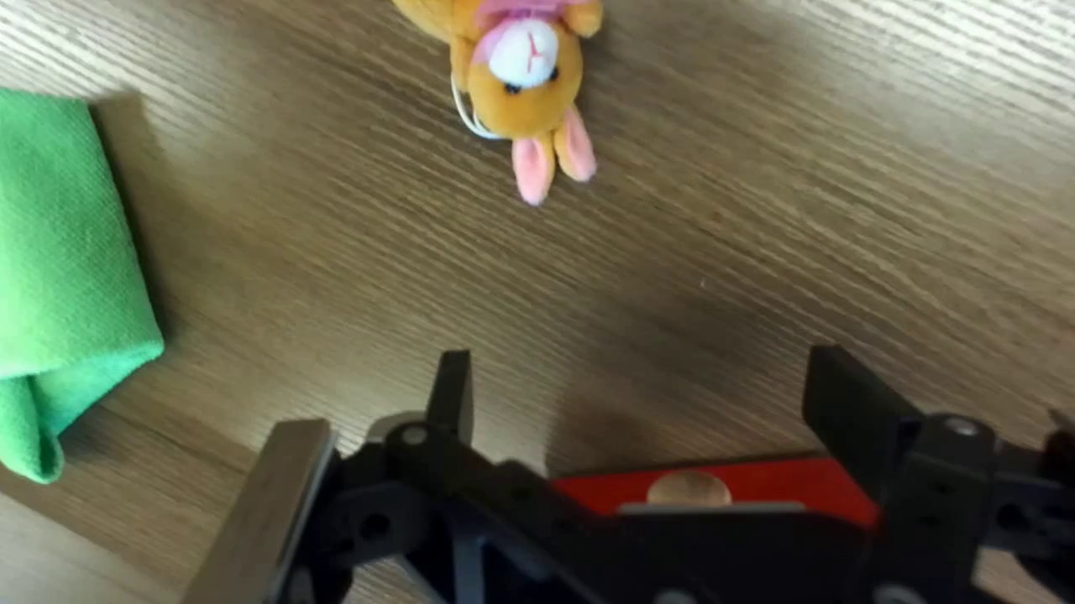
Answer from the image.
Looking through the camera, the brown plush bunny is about 17.8 centimeters away.
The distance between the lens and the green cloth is 22.3 centimeters.
